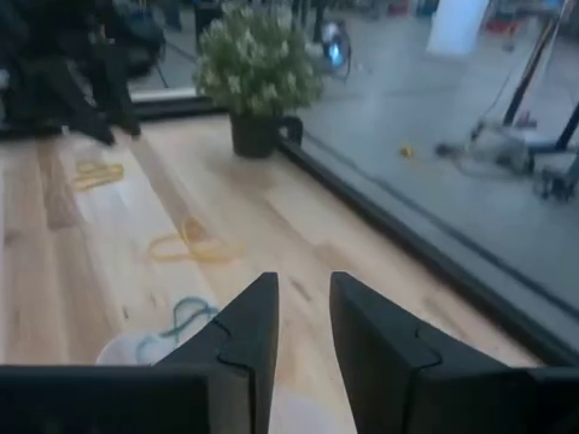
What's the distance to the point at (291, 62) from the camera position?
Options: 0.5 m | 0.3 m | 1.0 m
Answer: 0.5 m
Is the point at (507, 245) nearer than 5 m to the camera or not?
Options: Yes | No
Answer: Yes
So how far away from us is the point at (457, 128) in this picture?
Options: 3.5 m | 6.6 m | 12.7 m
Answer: 3.5 m
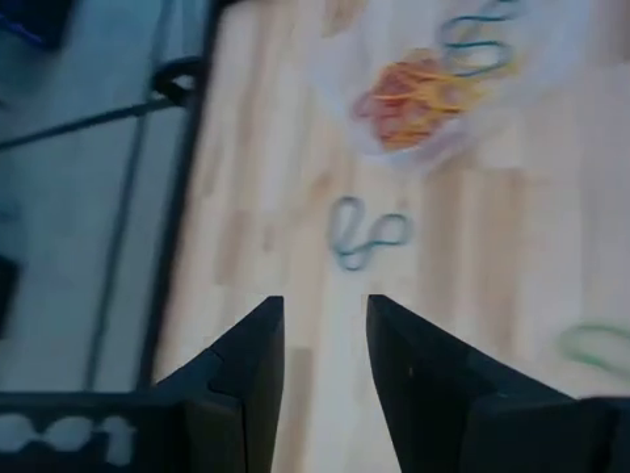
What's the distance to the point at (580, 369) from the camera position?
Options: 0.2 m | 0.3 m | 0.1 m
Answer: 0.3 m
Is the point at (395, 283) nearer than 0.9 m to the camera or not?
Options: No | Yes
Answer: Yes
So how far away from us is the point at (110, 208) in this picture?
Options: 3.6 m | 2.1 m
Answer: 2.1 m
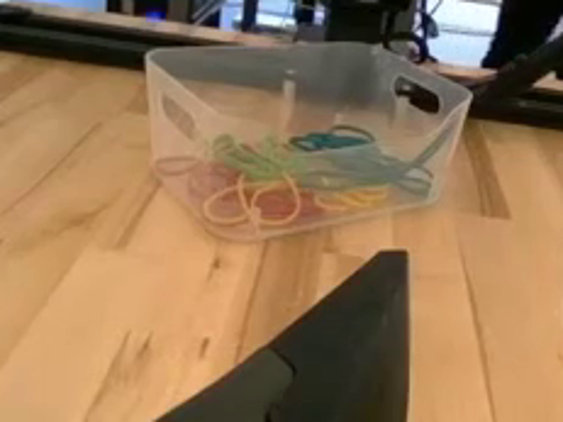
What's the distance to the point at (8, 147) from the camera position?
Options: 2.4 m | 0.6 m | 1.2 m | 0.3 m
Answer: 0.6 m
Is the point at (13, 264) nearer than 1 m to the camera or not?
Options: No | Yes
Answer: Yes
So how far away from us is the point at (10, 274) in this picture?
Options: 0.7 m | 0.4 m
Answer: 0.4 m
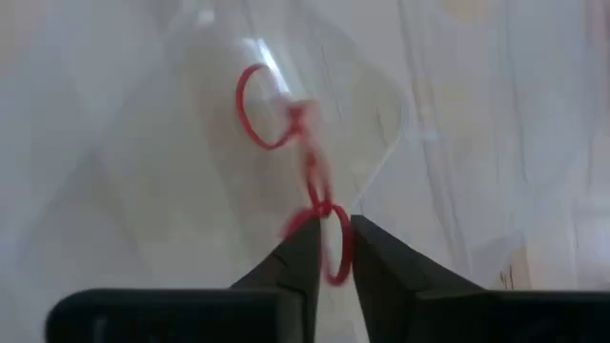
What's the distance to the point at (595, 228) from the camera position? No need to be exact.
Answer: 0.2 m
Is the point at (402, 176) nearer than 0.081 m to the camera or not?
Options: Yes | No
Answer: No
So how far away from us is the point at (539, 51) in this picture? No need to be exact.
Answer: 0.2 m
